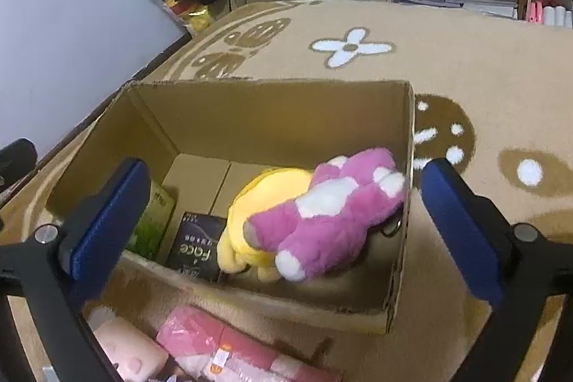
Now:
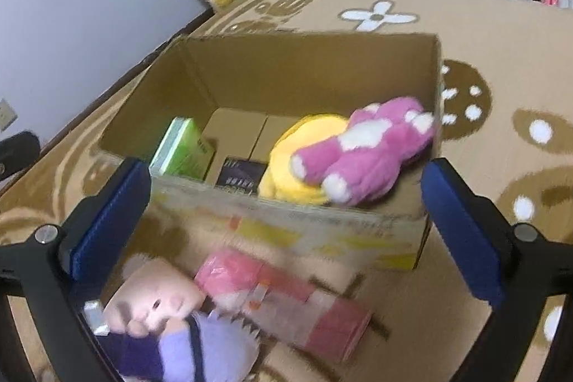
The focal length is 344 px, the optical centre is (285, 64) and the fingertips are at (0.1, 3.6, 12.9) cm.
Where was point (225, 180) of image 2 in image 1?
[183, 237]
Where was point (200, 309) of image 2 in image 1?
[158, 374]
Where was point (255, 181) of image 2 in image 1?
[213, 239]
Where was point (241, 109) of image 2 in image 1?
[203, 155]
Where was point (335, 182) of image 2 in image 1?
[287, 262]
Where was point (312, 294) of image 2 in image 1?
[276, 361]
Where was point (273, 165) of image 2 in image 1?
[231, 226]
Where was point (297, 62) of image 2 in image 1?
[256, 110]
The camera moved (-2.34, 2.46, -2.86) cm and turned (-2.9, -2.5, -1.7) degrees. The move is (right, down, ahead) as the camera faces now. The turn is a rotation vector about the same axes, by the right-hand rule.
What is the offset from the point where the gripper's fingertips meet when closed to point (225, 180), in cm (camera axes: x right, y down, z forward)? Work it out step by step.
In image 1: (183, 237)
Lens distortion: too large to triangulate
Depth by eye ≈ 28.7 cm
Right of the camera ≈ -5.3 cm
Down from the camera ≈ 10.2 cm
From the fingertips = (right, down, depth) − fingertips = (-5.3, 10.2, 28.7) − (0.1, 3.6, 12.9) = (-5.4, 6.6, 15.8) cm
Between the fingers? no
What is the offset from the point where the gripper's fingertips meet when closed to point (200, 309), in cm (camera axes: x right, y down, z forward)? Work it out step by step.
In image 1: (158, 374)
Lens distortion: too large to triangulate
Depth by eye ≈ 20.2 cm
Right of the camera ≈ -6.4 cm
Down from the camera ≈ 18.2 cm
From the fingertips = (right, down, depth) − fingertips = (-6.4, 18.2, 20.2) − (0.1, 3.6, 12.9) = (-6.5, 14.6, 7.3) cm
Between the fingers? no
